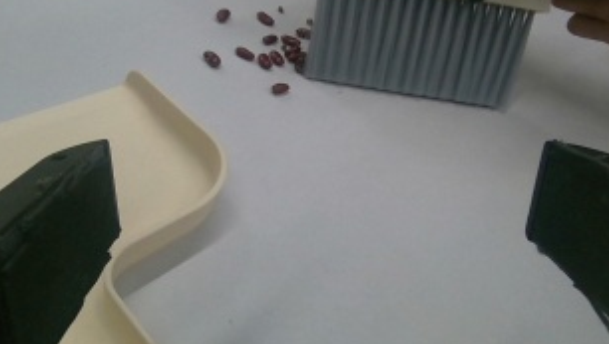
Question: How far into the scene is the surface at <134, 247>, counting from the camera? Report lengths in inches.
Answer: 6.1 in.

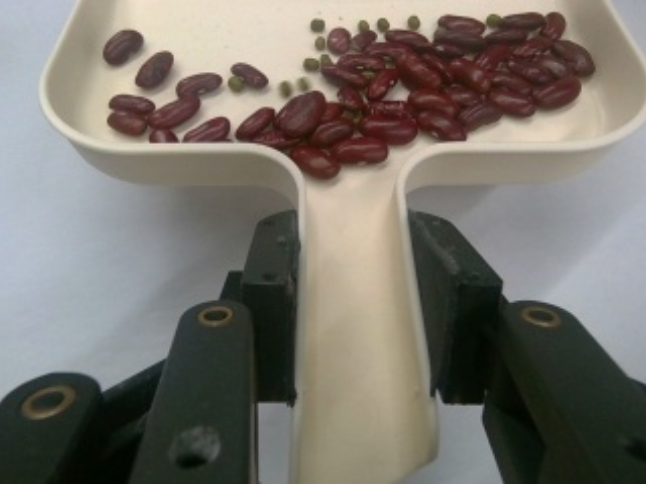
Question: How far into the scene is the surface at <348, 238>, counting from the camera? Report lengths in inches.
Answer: 4.1 in.

